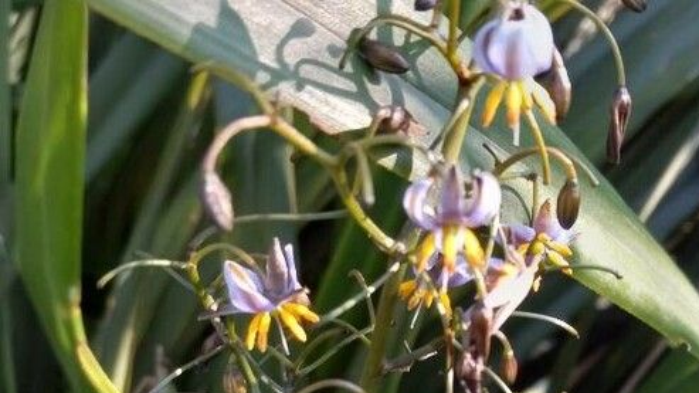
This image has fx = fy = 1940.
Q1. Do you think the surface at (462, 231) or the surface at (204, 9) is closer to the camera?
A1. the surface at (462, 231)

Q2. Next, the distance between the blue flower seen at (451, 217) and the purple petal seen at (482, 200).
A2. about 0.5 cm

Q3. What is the depth value of the blue flower seen at (451, 217)?
A3. about 26.0 cm

Q4. Checking: how far is the purple petal seen at (482, 200) from my camera right now?
A4. about 26.1 cm

Q5. depth from camera for the surface at (288, 64)
A5. about 30.5 cm

